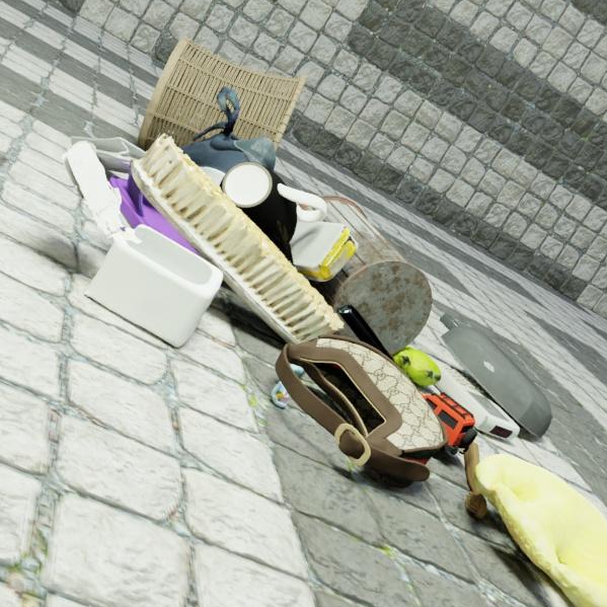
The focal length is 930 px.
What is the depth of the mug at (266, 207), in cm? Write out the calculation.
Edge pixels: (220, 183), (291, 250)
True size across the view ≈ 10.3 cm
Apparent size = sqrt((291 - 220)^2 + (250 - 183)^2) = 98 px
Distance from the camera = focal length * true size / apparent size = 930 * 10.3 / 98 = 97.7 cm
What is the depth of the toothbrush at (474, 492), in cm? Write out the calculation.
Edge pixels: (472, 442), (481, 519)
True size across the view ≈ 7.3 cm
Apparent size = sqrt((481 - 472)^2 + (519 - 442)^2) = 78 px
Distance from the camera = focal length * true size / apparent size = 930 * 7.3 / 78 = 87.0 cm
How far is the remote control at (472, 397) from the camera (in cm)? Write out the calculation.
Edge pixels: (438, 361), (518, 435)
True size across the view ≈ 12.9 cm
Apparent size = sqrt((518 - 438)^2 + (435 - 361)^2) = 109 px
Distance from the camera = focal length * true size / apparent size = 930 * 12.9 / 109 = 110.1 cm
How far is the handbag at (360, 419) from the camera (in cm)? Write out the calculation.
Edge pixels: (294, 344), (423, 481)
True size across the view ≈ 15.9 cm
Apparent size = sqrt((423 - 294)^2 + (481 - 344)^2) = 188 px
Distance from the camera = focal length * true size / apparent size = 930 * 15.9 / 188 = 78.7 cm
